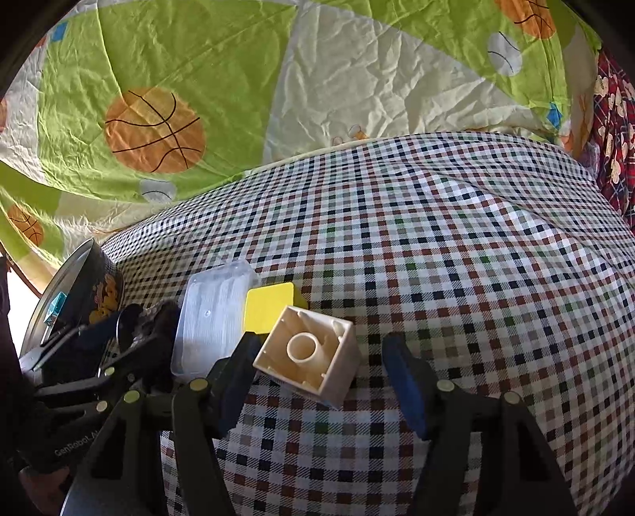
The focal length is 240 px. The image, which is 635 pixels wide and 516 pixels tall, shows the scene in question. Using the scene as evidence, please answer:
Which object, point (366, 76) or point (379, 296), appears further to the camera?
point (366, 76)

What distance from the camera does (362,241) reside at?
0.180 metres

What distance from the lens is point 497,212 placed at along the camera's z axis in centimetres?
16.2

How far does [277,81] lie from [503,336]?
31.8cm

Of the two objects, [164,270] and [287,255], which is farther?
[164,270]

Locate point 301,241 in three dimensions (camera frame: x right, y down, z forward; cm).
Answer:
(-1.5, -2.5, 19.7)

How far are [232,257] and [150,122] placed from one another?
0.235 m

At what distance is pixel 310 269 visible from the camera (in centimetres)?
17.4

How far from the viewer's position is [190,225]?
0.278m

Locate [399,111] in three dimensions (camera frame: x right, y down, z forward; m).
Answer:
(0.098, -0.201, 0.244)

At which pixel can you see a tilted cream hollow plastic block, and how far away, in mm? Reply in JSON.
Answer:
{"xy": [314, 357], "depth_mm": 89}

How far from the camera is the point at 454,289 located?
134 mm

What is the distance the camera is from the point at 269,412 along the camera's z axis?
114mm

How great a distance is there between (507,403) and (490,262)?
112 mm

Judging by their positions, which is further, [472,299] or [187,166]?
[187,166]

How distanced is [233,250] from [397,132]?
0.811 ft

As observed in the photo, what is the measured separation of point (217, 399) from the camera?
68mm

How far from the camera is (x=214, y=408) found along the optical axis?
2.53 inches
